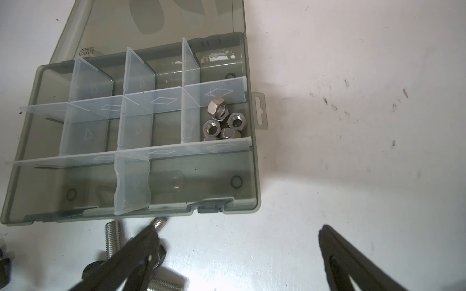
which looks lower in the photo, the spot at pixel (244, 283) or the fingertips the spot at pixel (244, 283)
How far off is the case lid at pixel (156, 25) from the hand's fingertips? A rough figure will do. 35 cm
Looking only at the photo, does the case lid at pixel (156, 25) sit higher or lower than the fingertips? higher
